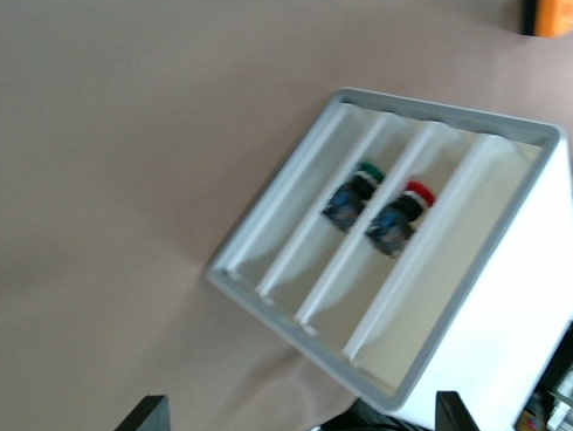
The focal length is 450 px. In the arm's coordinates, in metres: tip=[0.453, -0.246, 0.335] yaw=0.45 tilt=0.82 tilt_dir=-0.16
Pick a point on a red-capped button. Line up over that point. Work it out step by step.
Red-capped button: pixel (406, 207)
Where the gripper would land: (57, 161)
Offset right in the image ≈ 0.264 m
Offset up in the image ≈ -0.074 m
Image right, in the arm's axes = (cos(yaw), sin(yaw)) = (cos(0.45), sin(0.45)) = (0.900, 0.435)
Image up, in the arm's axes = (-sin(yaw), cos(yaw)) = (-0.435, 0.900)
Move = offset right × image right + offset up × image up = 0.264 × (0.900, 0.435) + (-0.074) × (-0.435, 0.900) = (0.270, 0.048) m
Goal = tip + move = (0.453, -0.246) + (0.270, 0.048) = (0.723, -0.198) m
Length of the move = √(0.270² + 0.048²) = 0.274 m
Lined up to begin with (within 0.02 m)? 0.274 ≥ 0.02, so no
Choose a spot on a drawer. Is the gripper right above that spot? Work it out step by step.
Drawer: pixel (394, 245)
Where the gripper would land: (57, 161)
Offset right in the image ≈ 0.238 m
Offset up in the image ≈ -0.104 m
Image right, in the arm's axes = (cos(yaw), sin(yaw)) = (cos(0.45), sin(0.45)) = (0.900, 0.435)
Image up, in the arm's axes = (-sin(yaw), cos(yaw)) = (-0.435, 0.900)
Move = offset right × image right + offset up × image up = 0.238 × (0.900, 0.435) + (-0.104) × (-0.435, 0.900) = (0.259, 0.010) m
Goal = tip + move = (0.453, -0.246) + (0.259, 0.010) = (0.712, -0.236) m
Length of the move = √(0.259² + 0.010²) = 0.259 m
Lined up (within 0.02 m)? 0.259 ≥ 0.02, so no
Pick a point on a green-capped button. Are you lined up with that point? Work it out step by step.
Green-capped button: pixel (354, 189)
Where the gripper would land: (57, 161)
Offset right in the image ≈ 0.253 m
Offset up in the image ≈ -0.071 m
Image right, in the arm's axes = (cos(yaw), sin(yaw)) = (cos(0.45), sin(0.45)) = (0.900, 0.435)
Image up, in the arm's axes = (-sin(yaw), cos(yaw)) = (-0.435, 0.900)
Move = offset right × image right + offset up × image up = 0.253 × (0.900, 0.435) + (-0.071) × (-0.435, 0.900) = (0.259, 0.046) m
Goal = tip + move = (0.453, -0.246) + (0.259, 0.046) = (0.712, -0.200) m
Length of the move = √(0.259² + 0.046²) = 0.263 m
Lined up (within 0.02 m)? 0.263 ≥ 0.02, so no
